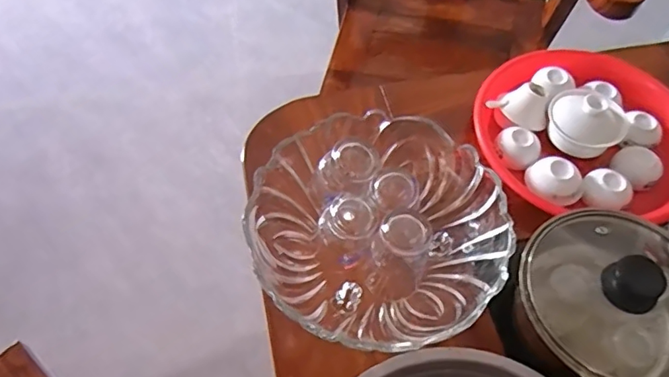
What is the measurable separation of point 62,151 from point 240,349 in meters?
0.774

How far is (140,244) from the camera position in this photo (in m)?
1.359

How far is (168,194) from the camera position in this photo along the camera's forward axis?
1434 mm

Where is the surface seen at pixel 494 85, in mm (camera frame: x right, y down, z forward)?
(200, -128, 663)

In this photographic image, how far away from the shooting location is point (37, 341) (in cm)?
120.4

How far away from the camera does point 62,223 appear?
1.367 meters

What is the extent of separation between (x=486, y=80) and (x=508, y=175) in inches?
5.12

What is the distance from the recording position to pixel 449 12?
1.307 m

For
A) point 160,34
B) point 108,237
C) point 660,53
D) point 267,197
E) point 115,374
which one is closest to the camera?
point 267,197

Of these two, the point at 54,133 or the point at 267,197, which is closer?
the point at 267,197

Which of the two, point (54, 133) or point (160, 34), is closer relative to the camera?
point (54, 133)

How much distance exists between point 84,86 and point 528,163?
1.401m

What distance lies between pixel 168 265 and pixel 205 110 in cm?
48.3

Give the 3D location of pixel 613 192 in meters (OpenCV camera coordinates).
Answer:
(0.304, 0.005, 0.580)

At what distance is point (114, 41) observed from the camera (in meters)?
1.676

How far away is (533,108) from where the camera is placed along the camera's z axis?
0.632 metres

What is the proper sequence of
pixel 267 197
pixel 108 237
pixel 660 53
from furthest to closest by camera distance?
pixel 108 237, pixel 660 53, pixel 267 197

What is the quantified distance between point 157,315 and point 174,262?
13.8 centimetres

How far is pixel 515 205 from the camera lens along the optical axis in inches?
23.93

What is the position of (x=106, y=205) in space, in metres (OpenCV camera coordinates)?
(-0.606, 0.045, 1.412)

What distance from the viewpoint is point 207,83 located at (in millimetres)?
1645

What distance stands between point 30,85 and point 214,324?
0.958 metres
